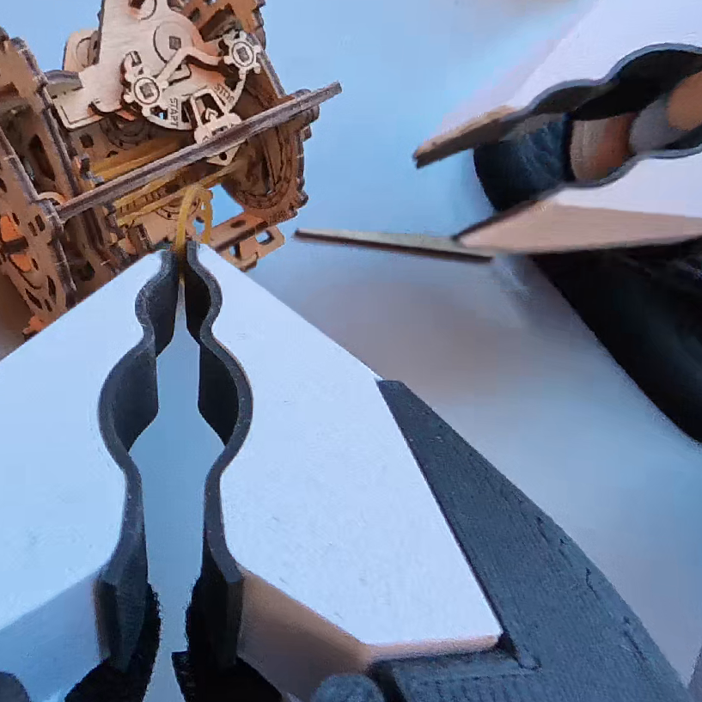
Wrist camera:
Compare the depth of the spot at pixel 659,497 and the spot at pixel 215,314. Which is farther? The spot at pixel 659,497
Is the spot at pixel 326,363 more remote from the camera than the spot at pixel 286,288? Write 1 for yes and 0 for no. 0
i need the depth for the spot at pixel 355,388 0.098 m
